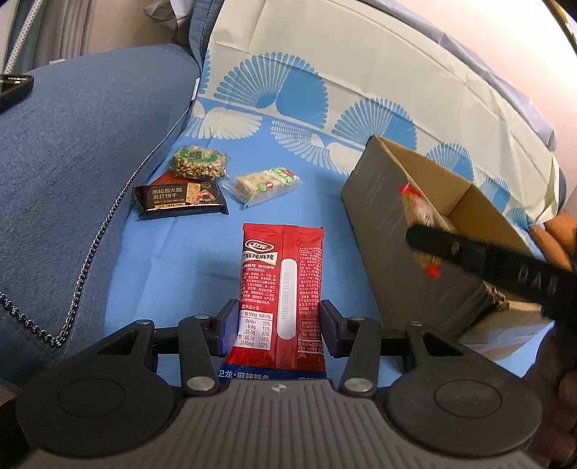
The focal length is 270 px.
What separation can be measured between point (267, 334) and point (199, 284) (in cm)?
12.8

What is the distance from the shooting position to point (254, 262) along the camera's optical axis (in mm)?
169

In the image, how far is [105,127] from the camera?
17.8 centimetres

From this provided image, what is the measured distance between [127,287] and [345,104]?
0.62m

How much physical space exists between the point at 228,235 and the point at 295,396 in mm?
266

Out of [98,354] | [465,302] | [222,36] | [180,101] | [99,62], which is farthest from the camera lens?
[222,36]

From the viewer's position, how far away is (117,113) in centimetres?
19.6

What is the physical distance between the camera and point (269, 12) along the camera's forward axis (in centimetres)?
45.4

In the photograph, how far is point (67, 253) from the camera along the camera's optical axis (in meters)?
0.14

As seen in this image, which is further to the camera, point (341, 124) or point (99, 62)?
point (341, 124)

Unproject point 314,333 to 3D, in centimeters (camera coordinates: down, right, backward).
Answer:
(5.2, 1.8, -14.3)

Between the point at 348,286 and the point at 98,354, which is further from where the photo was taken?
the point at 348,286

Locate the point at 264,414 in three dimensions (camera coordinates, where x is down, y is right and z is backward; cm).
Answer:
(3.8, -0.4, -5.1)

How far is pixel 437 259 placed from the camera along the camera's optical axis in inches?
5.83

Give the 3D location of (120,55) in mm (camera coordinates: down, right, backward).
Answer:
(-256, -222, -254)

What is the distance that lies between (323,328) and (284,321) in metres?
0.02

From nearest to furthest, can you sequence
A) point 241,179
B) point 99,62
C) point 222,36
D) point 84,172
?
point 84,172, point 99,62, point 241,179, point 222,36

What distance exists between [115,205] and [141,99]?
0.13m

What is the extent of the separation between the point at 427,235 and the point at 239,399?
0.14m

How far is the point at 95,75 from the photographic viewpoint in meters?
0.18

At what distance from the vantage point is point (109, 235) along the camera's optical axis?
0.22 meters

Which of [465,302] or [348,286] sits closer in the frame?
[465,302]

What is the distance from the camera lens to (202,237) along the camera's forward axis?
295 mm
